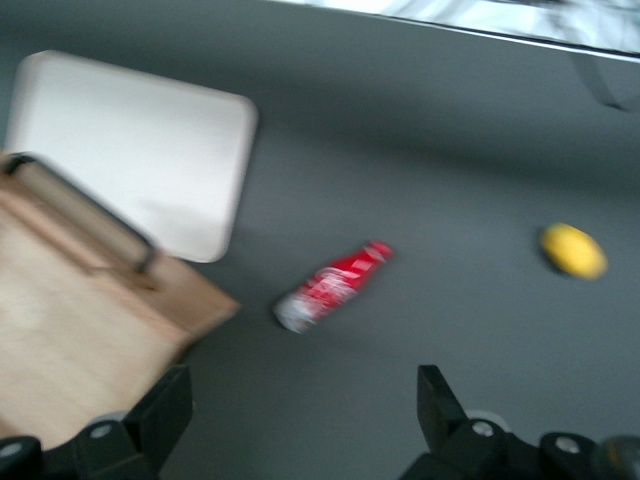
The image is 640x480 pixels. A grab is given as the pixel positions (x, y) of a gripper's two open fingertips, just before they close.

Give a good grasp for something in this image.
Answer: [[543, 264], [590, 234]]

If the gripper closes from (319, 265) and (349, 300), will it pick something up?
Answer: Yes

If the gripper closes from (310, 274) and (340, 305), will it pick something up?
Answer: Yes

